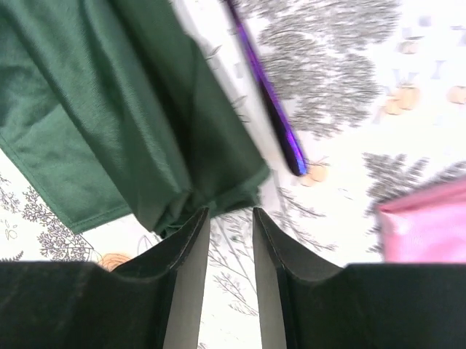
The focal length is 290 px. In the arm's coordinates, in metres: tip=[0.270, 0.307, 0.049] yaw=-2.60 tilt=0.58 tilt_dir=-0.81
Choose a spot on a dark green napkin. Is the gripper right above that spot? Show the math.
Dark green napkin: at (89, 68)
Where the gripper would land: (235, 201)
Gap right in the image ≈ -0.076 m
Gap up in the image ≈ 0.074 m
Image right, in the arm's axes = (cos(yaw), sin(yaw)) = (cos(-2.60), sin(-2.60)) = (-0.857, -0.516)
Image up, in the arm's axes = (-sin(yaw), cos(yaw)) = (0.516, -0.857)
Move = gap right × image right + gap up × image up = -0.076 × (-0.857, -0.516) + 0.074 × (0.516, -0.857) = (0.103, -0.024) m
New position = tip + move = (0.270, 0.307) + (0.103, -0.024) = (0.373, 0.283) m
Length of the move = √(0.103² + (-0.024)²) = 0.106 m
Lined up (within 0.02 m)? 0.106 ≥ 0.02, so no
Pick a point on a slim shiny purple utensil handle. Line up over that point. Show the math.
Slim shiny purple utensil handle: at (288, 142)
Where the gripper would land: (235, 201)
Gap right in the image ≈ 0.030 m
Gap up in the image ≈ 0.034 m
Image right, in the arm's axes = (cos(yaw), sin(yaw)) = (cos(-2.60), sin(-2.60)) = (-0.857, -0.516)
Image up, in the arm's axes = (-sin(yaw), cos(yaw)) = (0.516, -0.857)
Move = gap right × image right + gap up × image up = 0.030 × (-0.857, -0.516) + 0.034 × (0.516, -0.857) = (-0.008, -0.045) m
New position = tip + move = (0.270, 0.307) + (-0.008, -0.045) = (0.262, 0.262) m
Length of the move = √((-0.008)² + (-0.045)²) = 0.046 m
Lined up before the move (within 0.02 m)? 0.046 ≥ 0.02, so no
